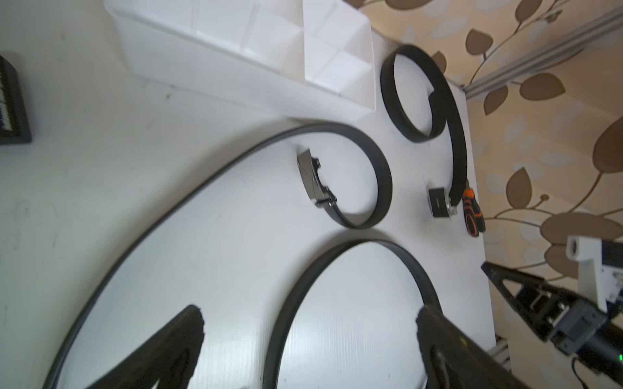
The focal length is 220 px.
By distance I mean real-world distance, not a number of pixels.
* **spatial distance pixel (190,263) to pixel (95,267):** 0.079 meters
* **spatial distance pixel (320,150) to pixel (201,338):** 0.300 meters
* **spatial distance pixel (129,160) to pixel (256,160):** 0.136 meters
* **depth to pixel (129,160):** 0.229 meters
* **deeper of pixel (320,150) and pixel (201,338):** Pixel (320,150)
* **lens-to-pixel (95,267) distance:** 0.205 meters
* **pixel (470,48) camera range:** 0.567 meters
